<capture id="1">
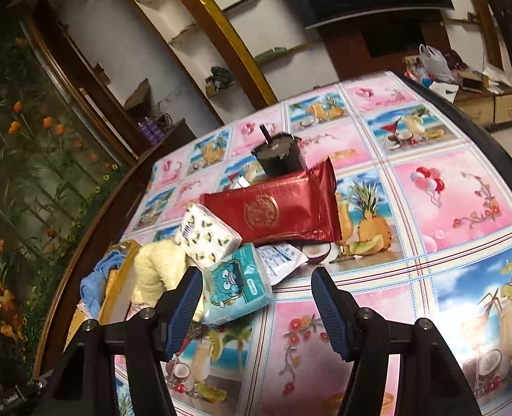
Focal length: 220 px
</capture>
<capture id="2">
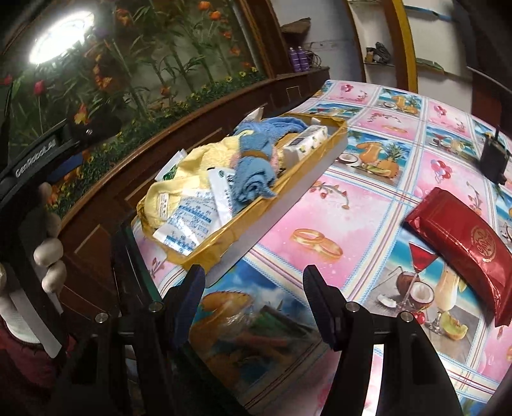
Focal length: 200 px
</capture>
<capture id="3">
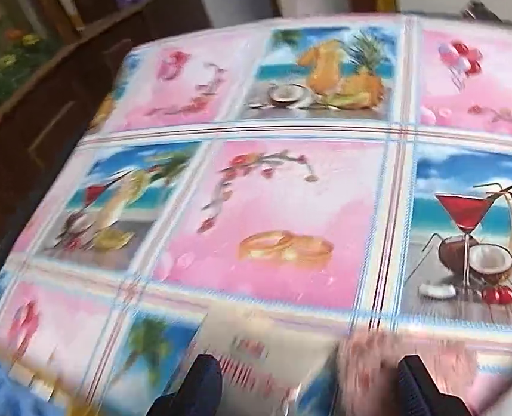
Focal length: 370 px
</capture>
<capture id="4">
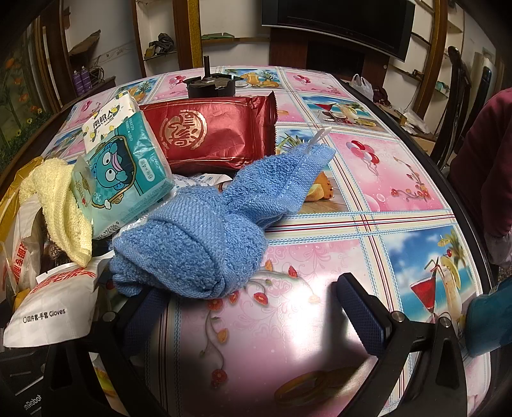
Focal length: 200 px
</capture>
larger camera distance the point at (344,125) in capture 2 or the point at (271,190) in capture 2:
the point at (344,125) in capture 2
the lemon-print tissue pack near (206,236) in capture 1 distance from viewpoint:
21.7 centimeters
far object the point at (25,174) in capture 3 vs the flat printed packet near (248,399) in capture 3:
the point at (25,174) in capture 3
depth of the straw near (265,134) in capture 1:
27.2 centimeters
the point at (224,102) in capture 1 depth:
145.5 centimeters
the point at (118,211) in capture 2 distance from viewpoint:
80.7 centimeters
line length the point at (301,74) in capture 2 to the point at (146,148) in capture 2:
116.4 centimeters
